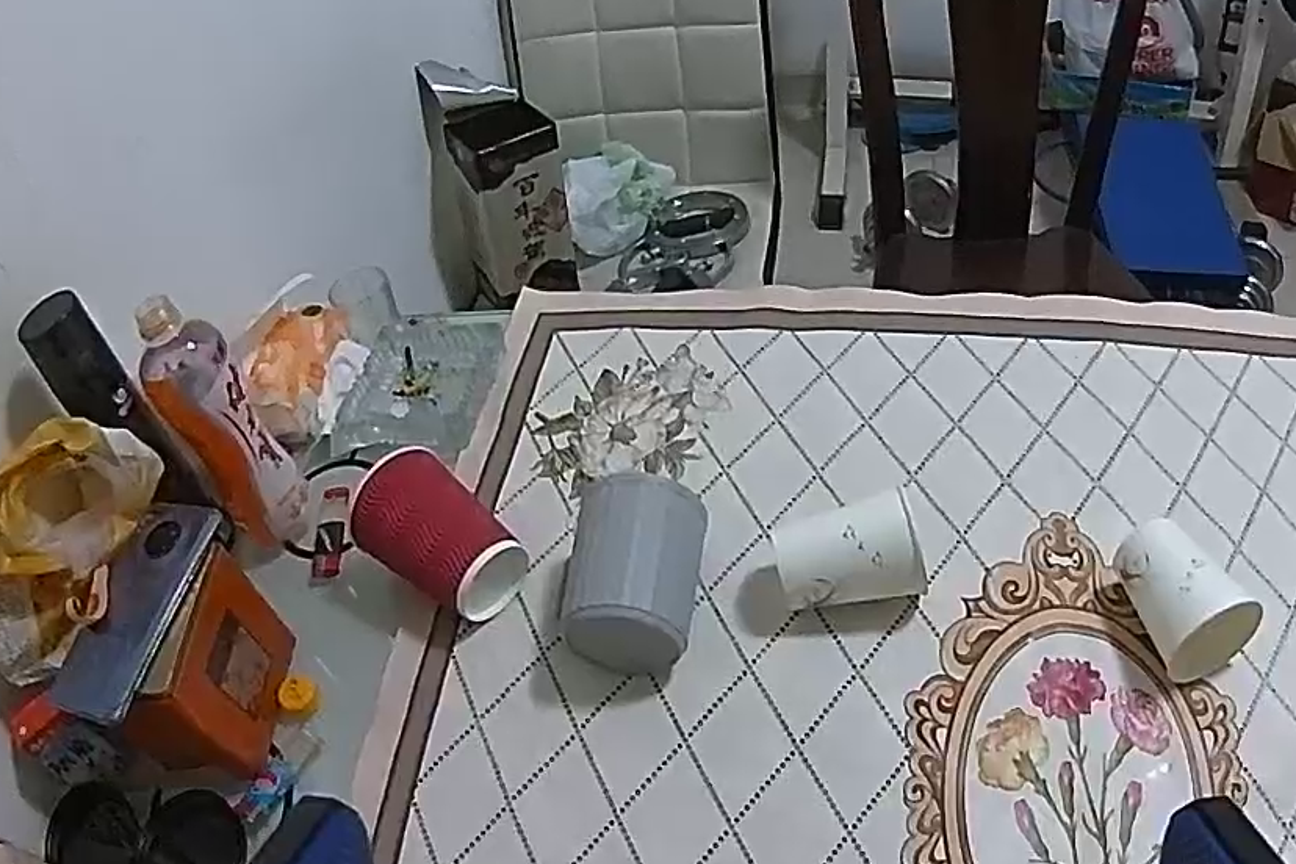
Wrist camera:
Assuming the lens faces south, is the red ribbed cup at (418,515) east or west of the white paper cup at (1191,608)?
east
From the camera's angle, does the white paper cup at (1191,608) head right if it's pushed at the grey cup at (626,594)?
no
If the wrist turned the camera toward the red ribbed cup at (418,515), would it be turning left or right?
left
